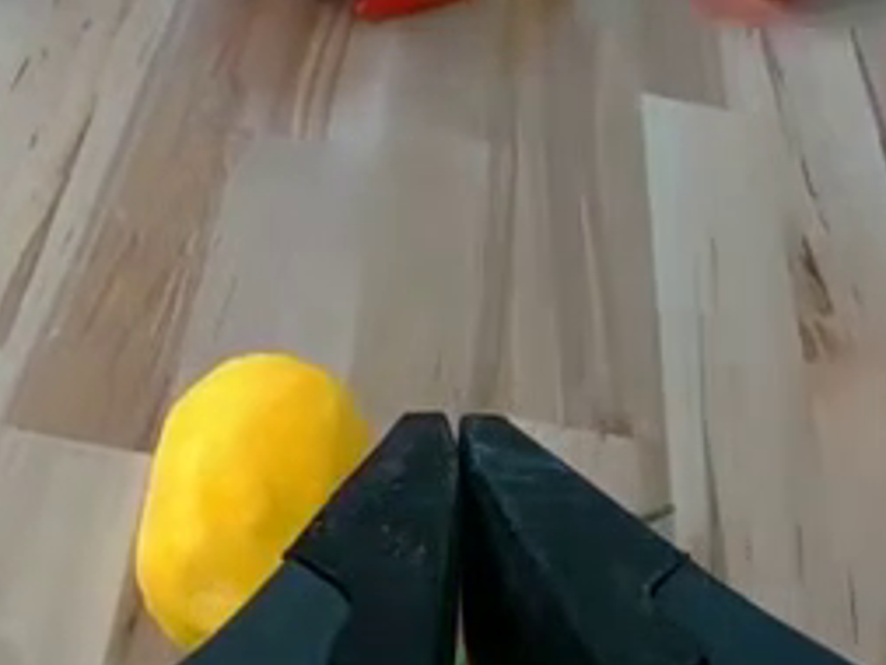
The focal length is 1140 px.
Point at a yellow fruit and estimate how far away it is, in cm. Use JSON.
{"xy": [264, 439], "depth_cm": 23.3}
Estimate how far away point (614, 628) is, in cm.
6.5
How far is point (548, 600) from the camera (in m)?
0.070
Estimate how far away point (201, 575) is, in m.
0.221
